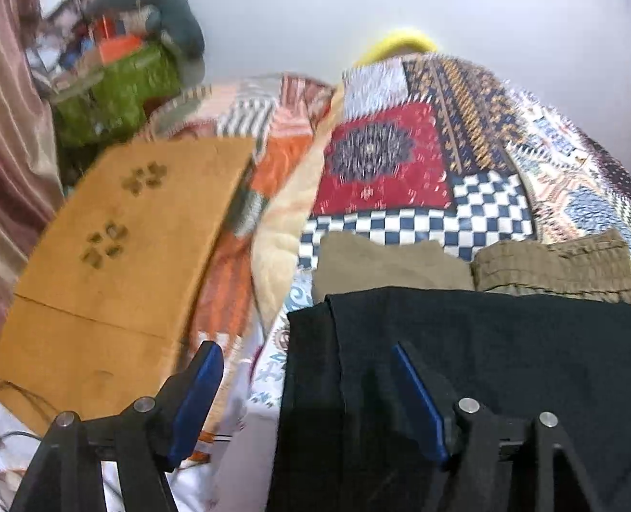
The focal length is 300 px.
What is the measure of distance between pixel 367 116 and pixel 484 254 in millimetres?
278

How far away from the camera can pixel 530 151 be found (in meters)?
0.311

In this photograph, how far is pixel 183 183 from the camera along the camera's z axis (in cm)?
38.7

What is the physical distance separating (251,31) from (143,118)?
577mm

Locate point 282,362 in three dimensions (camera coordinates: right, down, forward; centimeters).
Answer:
(-1.9, 6.3, 16.7)

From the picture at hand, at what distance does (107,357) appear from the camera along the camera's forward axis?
0.233 meters

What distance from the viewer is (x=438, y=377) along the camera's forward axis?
8.3 centimetres

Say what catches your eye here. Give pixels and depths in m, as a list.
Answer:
- folded olive-khaki garment (547, 268): 0.193 m
- flat cardboard sheet (133, 249): 0.314 m

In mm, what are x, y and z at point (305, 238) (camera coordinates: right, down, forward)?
(-10, -18, 312)

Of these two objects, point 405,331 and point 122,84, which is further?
point 122,84

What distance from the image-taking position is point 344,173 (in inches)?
13.96

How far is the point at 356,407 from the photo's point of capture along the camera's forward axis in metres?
0.131

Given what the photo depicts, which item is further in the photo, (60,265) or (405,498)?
(60,265)

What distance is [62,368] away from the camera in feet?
0.713

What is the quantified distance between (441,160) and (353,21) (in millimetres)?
1017

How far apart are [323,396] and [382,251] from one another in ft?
0.348

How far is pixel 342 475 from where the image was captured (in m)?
0.109

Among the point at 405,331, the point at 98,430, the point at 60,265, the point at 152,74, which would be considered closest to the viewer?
the point at 98,430
